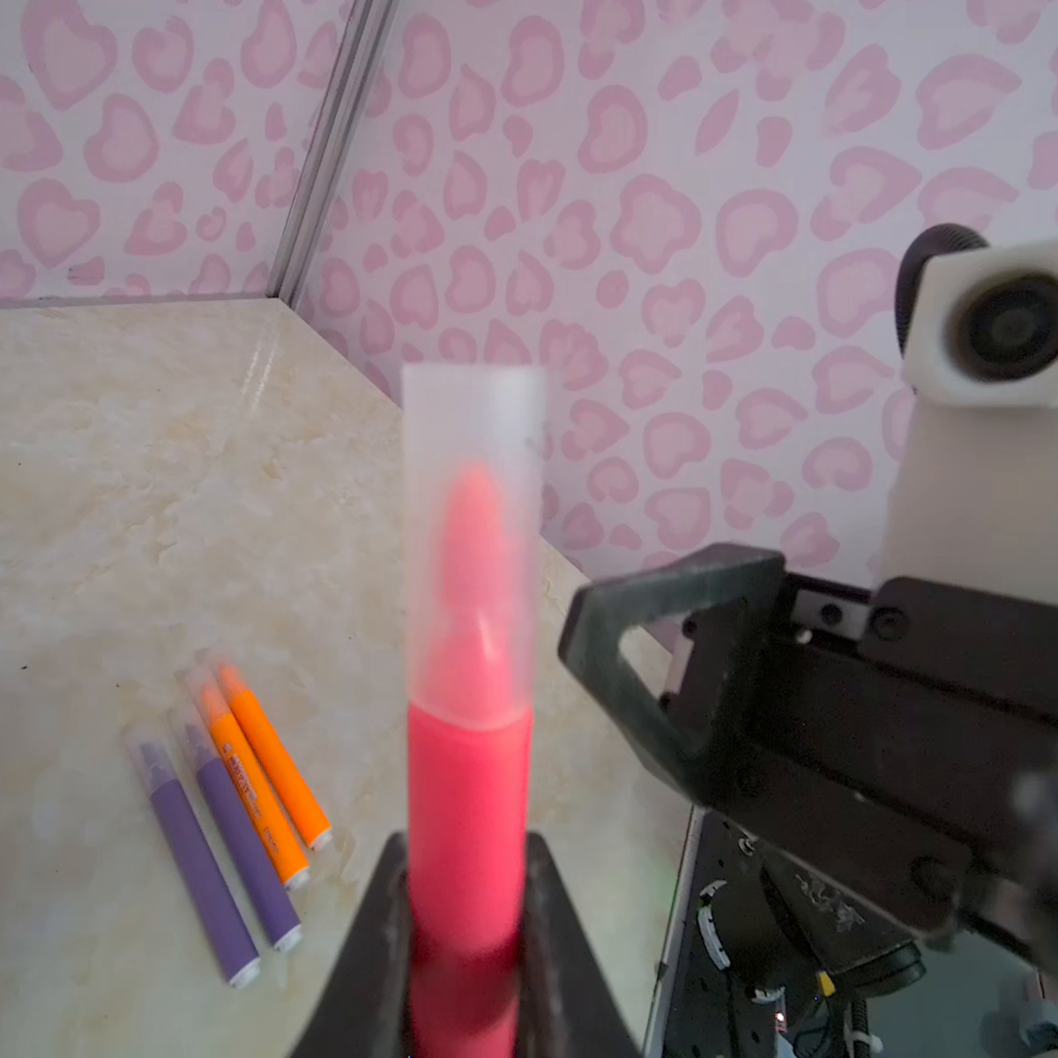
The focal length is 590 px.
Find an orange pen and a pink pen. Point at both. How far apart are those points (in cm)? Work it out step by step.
Orange pen: pixel (298, 799), depth ≈ 33.9 cm
Pink pen: pixel (474, 633), depth ≈ 7.1 cm
Gap across the image ≈ 16.3 cm
Depth gap = 33.9 - 7.1 = 26.8 cm
Straight-line distance = √(gap across the image² + depth gap²) = √(16.3² + 26.8²) = 31.4 cm
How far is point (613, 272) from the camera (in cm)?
63.7
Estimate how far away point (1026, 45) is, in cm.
44.8
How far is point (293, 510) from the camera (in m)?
0.519
